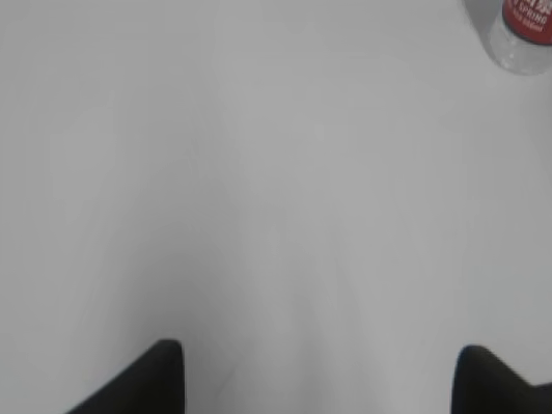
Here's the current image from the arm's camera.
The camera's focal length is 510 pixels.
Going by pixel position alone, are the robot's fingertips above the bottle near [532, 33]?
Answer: No.
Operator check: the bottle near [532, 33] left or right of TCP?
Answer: I'd say right.
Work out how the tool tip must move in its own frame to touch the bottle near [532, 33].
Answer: It's 155mm to the right, 73mm up and 302mm forward in the gripper's frame.
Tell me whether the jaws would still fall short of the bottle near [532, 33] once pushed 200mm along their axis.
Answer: Yes.
